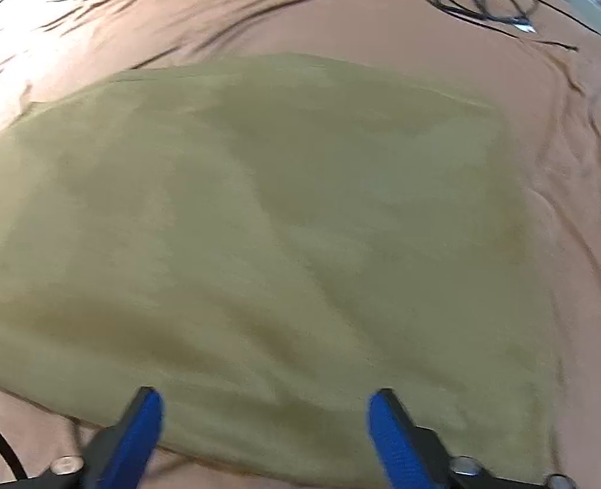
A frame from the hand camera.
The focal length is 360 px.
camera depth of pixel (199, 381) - 0.194 m
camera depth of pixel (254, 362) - 0.198 m
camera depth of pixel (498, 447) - 0.172 m
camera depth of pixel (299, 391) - 0.189 m
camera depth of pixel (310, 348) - 0.201 m
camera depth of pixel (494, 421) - 0.180 m
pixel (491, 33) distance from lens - 0.444 m
